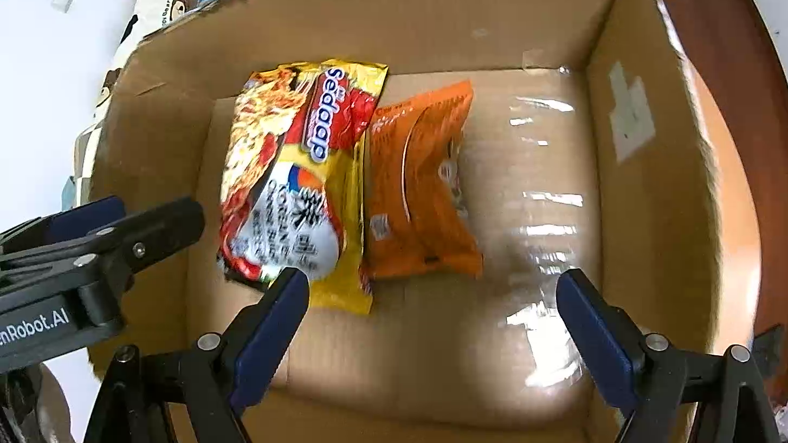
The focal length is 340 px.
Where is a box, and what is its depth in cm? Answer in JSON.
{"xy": [438, 402], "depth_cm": 16.5}
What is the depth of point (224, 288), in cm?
20.5
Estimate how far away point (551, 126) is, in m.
0.193
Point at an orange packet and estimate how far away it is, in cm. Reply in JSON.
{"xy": [420, 233], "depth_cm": 16.7}
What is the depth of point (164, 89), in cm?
19.6
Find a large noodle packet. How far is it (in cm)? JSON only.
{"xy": [290, 194], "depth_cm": 17.7}
